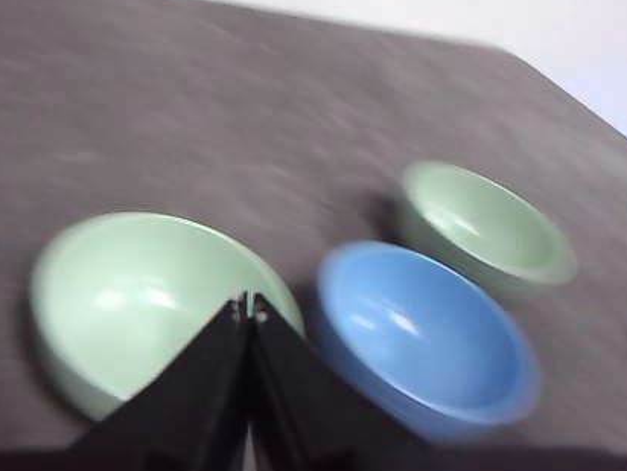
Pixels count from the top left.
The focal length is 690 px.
In order to align with the blue bowl seen at (429, 339), should the arm translate left or right? Reply in plain English. Right, that's it.
How far to go forward till I'm level with the blue bowl seen at (429, 339)? [cm] Reply in plain English. 28.8 centimetres along the approach axis.
in gripper frame, up/down to the blue bowl seen at (429, 339)? [cm] Reply in plain English. Estimate: 19.6 centimetres down.
